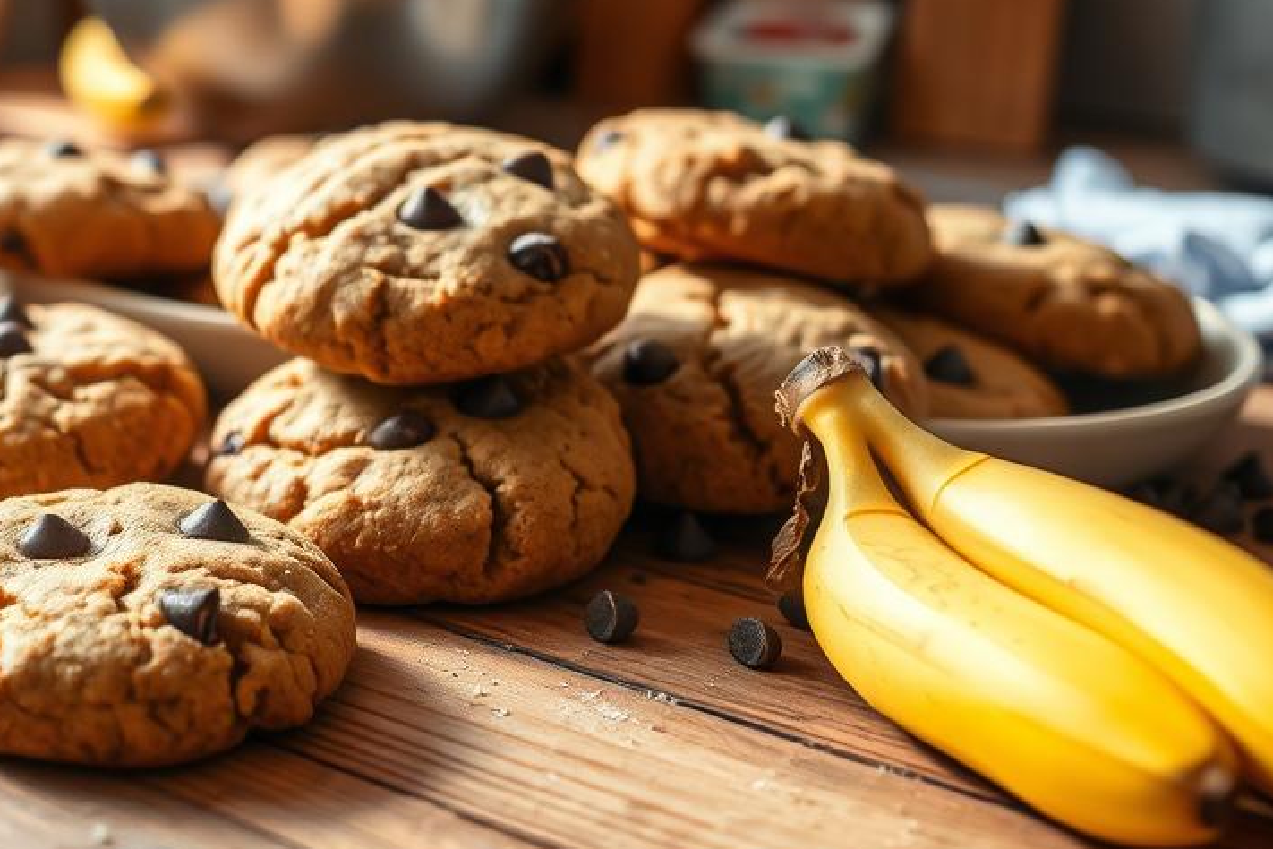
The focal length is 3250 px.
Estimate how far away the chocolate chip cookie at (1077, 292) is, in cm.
68.7
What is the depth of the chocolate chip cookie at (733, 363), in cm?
63.3
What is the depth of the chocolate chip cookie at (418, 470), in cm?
60.4
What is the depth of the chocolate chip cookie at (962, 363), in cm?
65.7
